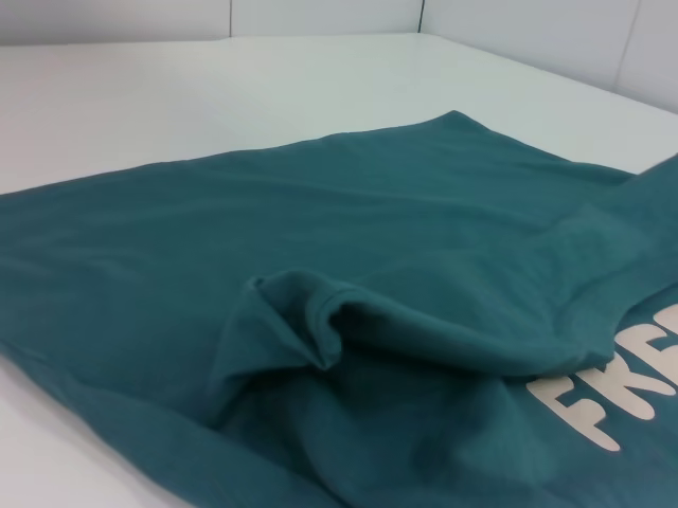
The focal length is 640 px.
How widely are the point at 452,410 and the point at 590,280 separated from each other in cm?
17.1

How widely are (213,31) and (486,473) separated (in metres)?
0.816

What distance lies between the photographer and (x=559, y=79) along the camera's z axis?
0.963 metres

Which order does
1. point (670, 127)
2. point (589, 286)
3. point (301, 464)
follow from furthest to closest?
point (670, 127) → point (589, 286) → point (301, 464)

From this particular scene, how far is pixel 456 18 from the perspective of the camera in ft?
3.676

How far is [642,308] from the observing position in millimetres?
402

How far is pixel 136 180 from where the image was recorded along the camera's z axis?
19.20 inches

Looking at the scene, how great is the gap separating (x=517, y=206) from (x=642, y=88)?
51.0cm

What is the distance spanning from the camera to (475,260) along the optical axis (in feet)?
1.375

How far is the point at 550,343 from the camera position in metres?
0.347

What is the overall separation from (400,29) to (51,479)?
105.7 cm

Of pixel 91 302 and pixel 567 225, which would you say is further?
pixel 567 225

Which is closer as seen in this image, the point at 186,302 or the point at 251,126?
the point at 186,302

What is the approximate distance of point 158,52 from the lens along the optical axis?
2.732ft

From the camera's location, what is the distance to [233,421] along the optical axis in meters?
0.283

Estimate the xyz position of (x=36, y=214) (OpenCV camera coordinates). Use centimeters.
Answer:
(-19.2, -2.9, 42.5)

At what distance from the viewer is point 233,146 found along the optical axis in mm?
574

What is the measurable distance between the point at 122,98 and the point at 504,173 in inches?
15.06

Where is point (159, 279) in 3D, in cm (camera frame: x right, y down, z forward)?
(-9.9, 1.2, 37.2)

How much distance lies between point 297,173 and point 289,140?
0.081 m

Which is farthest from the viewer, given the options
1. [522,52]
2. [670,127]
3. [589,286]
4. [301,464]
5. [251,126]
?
[522,52]

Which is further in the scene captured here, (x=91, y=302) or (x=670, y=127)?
(x=670, y=127)

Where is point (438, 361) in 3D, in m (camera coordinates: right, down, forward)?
(0.053, 0.051, 0.322)
